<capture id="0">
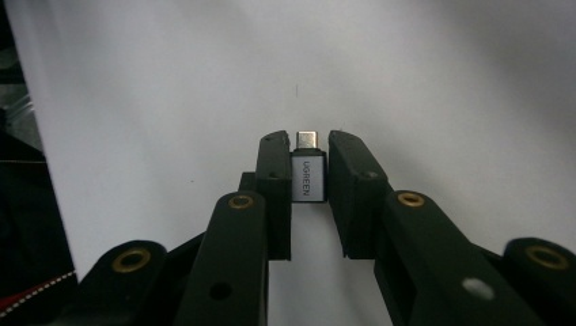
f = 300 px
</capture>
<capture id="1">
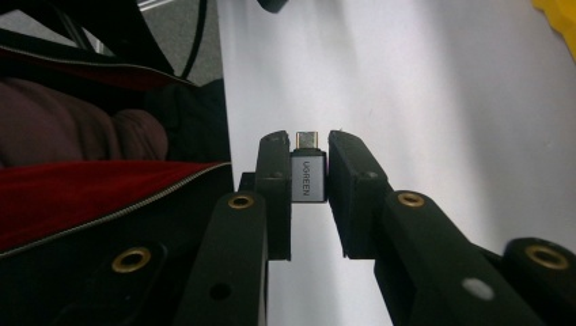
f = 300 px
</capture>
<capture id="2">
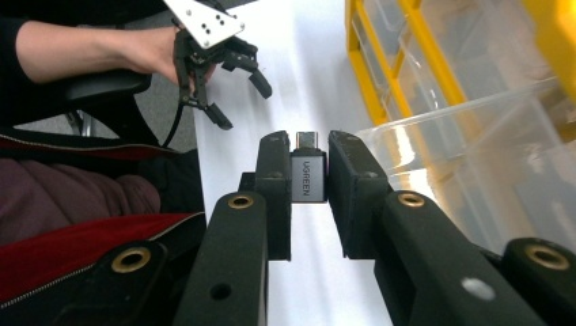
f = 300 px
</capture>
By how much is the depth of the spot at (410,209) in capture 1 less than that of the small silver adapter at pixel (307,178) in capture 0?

2.6 cm.

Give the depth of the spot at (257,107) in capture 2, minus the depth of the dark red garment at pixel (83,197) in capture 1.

25.8 cm.

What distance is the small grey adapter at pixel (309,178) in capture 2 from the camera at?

9.6 cm.

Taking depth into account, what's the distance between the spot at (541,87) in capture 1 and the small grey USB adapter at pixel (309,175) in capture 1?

23.5 cm.

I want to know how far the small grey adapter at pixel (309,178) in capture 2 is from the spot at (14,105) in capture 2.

55.2 cm.

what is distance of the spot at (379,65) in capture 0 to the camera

12.5 cm.

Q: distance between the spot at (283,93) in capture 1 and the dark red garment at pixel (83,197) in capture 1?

18.5 cm.

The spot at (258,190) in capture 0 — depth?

8.0 cm.

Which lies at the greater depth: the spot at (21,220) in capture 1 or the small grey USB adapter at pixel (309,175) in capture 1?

The spot at (21,220) in capture 1.

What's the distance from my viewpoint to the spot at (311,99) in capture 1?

26.9 cm.

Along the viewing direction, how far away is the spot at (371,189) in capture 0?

7.6 cm.

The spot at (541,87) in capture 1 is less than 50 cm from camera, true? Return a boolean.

True

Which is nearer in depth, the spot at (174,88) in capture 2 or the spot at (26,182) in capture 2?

The spot at (26,182) in capture 2.

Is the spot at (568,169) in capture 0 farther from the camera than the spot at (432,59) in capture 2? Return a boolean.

False

